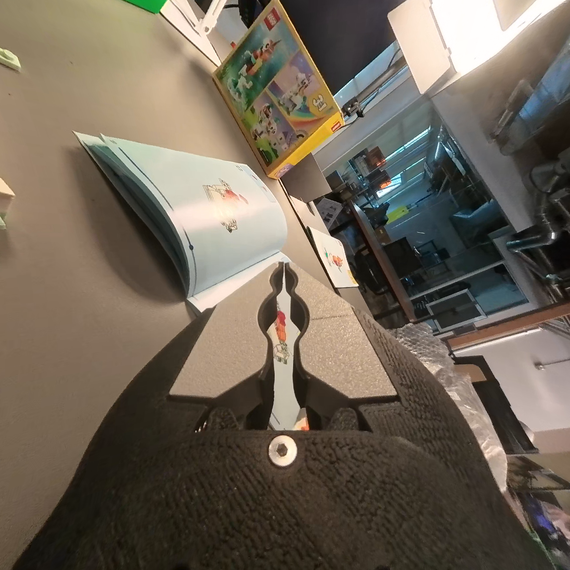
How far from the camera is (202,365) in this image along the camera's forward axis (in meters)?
0.073

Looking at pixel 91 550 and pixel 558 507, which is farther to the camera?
pixel 558 507

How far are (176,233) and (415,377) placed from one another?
142 millimetres

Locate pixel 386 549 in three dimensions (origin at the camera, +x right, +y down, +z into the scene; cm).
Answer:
(1.6, 4.2, 3.8)

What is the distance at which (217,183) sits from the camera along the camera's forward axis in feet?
0.682

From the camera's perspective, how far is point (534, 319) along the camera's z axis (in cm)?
378.7

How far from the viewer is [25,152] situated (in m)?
0.121

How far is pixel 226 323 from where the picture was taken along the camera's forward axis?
8.9cm

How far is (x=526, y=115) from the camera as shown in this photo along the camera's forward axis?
2950 millimetres

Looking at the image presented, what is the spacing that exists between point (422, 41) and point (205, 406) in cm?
80.8

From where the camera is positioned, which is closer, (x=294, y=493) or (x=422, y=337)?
(x=294, y=493)

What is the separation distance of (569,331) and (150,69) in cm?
646.8

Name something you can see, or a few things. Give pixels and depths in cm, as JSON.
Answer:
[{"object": "lego box", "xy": [277, 92], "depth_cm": 36.6}, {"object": "open instruction booklet", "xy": [215, 222], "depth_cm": 18.0}, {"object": "table", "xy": [77, 246], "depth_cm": 12.1}]

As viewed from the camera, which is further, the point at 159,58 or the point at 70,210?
the point at 159,58

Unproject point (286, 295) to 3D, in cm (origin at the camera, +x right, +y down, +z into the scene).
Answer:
(0.2, 1.1, 26.7)

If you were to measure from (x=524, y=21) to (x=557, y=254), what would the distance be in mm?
5485

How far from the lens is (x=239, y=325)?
0.289ft

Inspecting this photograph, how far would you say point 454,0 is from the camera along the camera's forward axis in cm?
42.8
